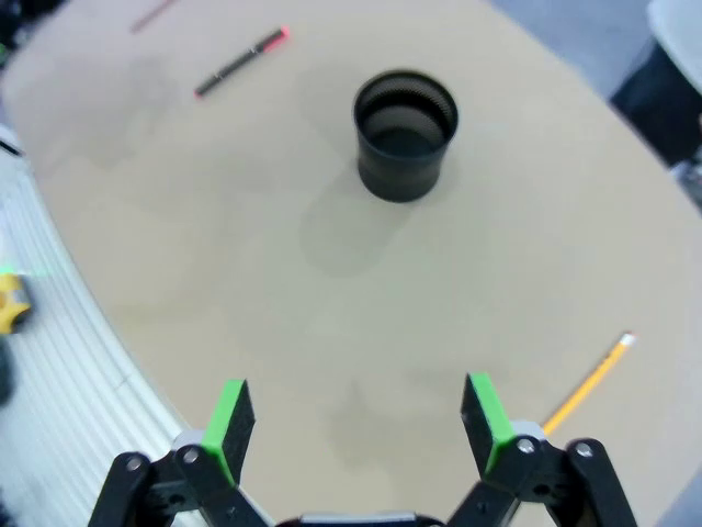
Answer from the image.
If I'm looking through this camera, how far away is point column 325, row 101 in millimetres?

403 millimeters

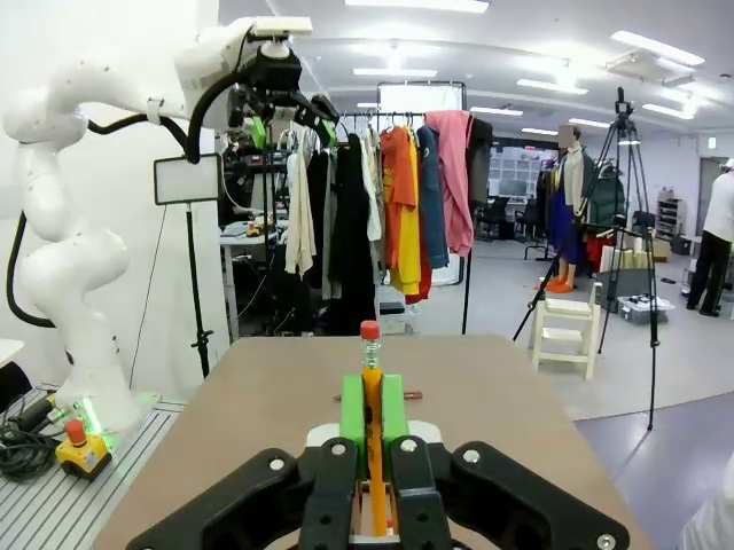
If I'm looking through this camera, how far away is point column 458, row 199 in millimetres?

1834 millimeters

